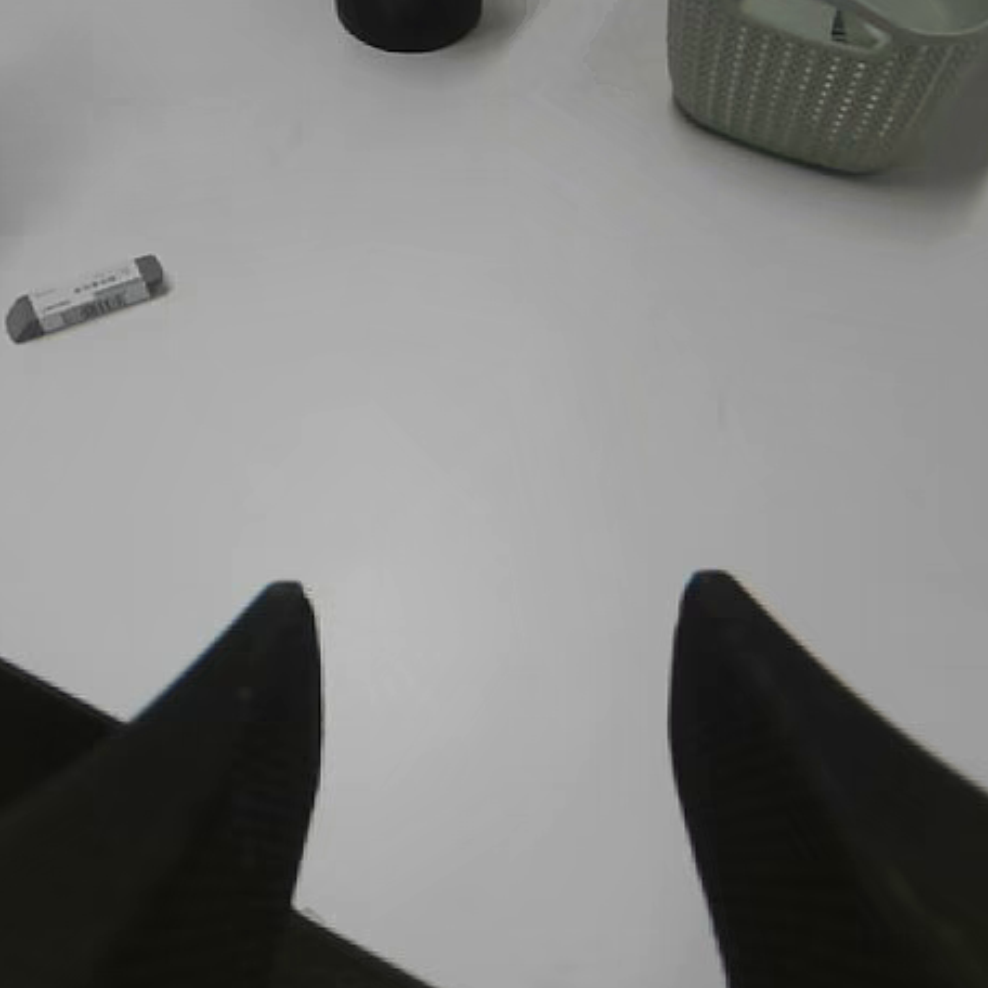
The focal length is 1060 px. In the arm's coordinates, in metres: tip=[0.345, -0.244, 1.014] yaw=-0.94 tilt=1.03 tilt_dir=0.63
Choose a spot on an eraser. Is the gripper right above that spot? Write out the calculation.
Eraser: pixel (87, 297)
Where the gripper would land: (487, 978)
Error right in the picture ≈ -0.164 m
Error up in the picture ≈ 0.251 m
Picture right, in the arm's axes = (cos(yaw), sin(yaw)) = (cos(-0.94), sin(-0.94)) = (0.590, -0.808)
Picture up, in the arm's axes = (-sin(yaw), cos(yaw)) = (0.808, 0.590)
Move = error right · picture right + error up · picture up = -0.164 · (0.590, -0.808) + 0.251 · (0.808, 0.590) = (0.106, 0.281) m
New position = tip + move = (0.345, -0.244) + (0.106, 0.281) = (0.451, 0.037) m
Length of the move = √(0.106² + 0.281²) = 0.300 m
Lined up (within 0.02 m)? 0.300 ≥ 0.02, so no
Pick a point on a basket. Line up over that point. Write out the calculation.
Basket: pixel (824, 89)
Where the gripper would land: (487, 978)
Error right in the picture ≈ 0.149 m
Error up in the picture ≈ 0.345 m
Picture right, in the arm's axes = (cos(yaw), sin(yaw)) = (cos(-0.94), sin(-0.94)) = (0.590, -0.808)
Picture up, in the arm's axes = (-sin(yaw), cos(yaw)) = (0.808, 0.590)
Move = error right · picture right + error up · picture up = 0.149 · (0.590, -0.808) + 0.345 · (0.808, 0.590) = (0.367, 0.083) m
New position = tip + move = (0.345, -0.244) + (0.367, 0.083) = (0.712, -0.161) m
Length of the move = √(0.367² + 0.083²) = 0.376 m
Lined up to begin with (within 0.02 m)? 0.376 ≥ 0.02, so no
